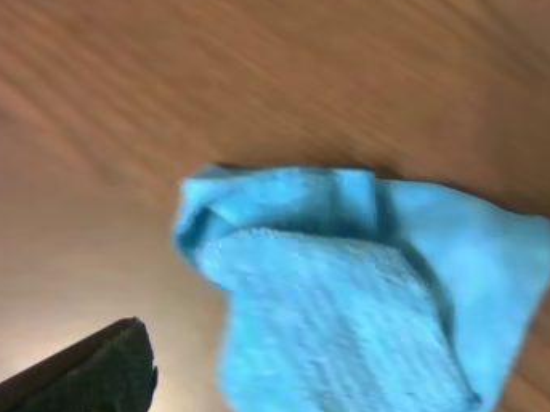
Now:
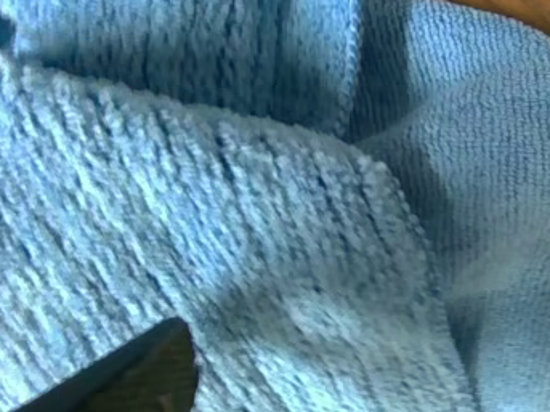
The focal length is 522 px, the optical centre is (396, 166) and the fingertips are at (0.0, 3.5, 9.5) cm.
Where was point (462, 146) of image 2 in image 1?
[425, 237]
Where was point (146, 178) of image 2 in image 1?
[320, 264]
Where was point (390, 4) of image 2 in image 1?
[381, 186]
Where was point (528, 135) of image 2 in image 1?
[450, 229]
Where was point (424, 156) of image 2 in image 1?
[411, 243]
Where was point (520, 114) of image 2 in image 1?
[445, 221]
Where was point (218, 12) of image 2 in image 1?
[312, 203]
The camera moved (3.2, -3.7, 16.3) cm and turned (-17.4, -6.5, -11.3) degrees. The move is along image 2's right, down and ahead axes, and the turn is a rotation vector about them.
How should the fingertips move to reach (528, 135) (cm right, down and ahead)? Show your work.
Match in image 1: (450, 229)
Lens distortion: small
With the camera's turn undone = (450, 229) rotated by (17.4, 6.5, 11.3) degrees = (514, 85)
Shift in y = 85 - 135 = -50 px
Pixels from centre = 85 - 166 = -81 px
Depth = (focal length * move down - pixels from centre * move ahead) / shift = (522 * (-3.7) - (-81) * 16.3) / (-50) = (-1931.4 - (-1320.3)) / (-50) = -611.1 / (-50) = 12.2 cm
Right of the camera = (x - centre x) * depth / focal length = (528 - 396) * 12.2 / 522 = 3.1 cm
Down from the camera = (y - centre y) * depth / focal length = (135 - 166) * 12.2 / 522 = -0.7 cm
Offset = (right, down, depth) - fingertips = (3.1, -0.7, 12.2) - (0.0, 3.5, 9.5) = (3.1, -4.2, 2.7) cm
If I closed now, would that point be between the fingertips? no
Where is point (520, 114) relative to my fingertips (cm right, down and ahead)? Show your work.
Match in image 1: (445, 221)
Lens distortion: small
With the camera's turn undone = (445, 221) rotated by (17.4, 6.5, 11.3) degrees = (510, 76)
Shift in y = 76 - 114 = -38 px
Pixels from centre = 76 - 166 = -90 px
Depth = (focal length * move down - pixels from centre * move ahead) / shift = (522 * (-3.7) - (-90) * 16.3) / (-38) = (-1931.4 - (-1467)) / (-38) = -464.4 / (-38) = 12.2 cm
Right of the camera = (x - centre x) * depth / focal length = (520 - 396) * 12.2 / 522 = 2.9 cm
Down from the camera = (y - centre y) * depth / focal length = (114 - 166) * 12.2 / 522 = -1.2 cm
Offset = (right, down, depth) - fingertips = (2.9, -1.2, 12.2) - (0.0, 3.5, 9.5) = (2.9, -4.7, 2.7) cm
If I closed now, would that point be between the fingertips? no
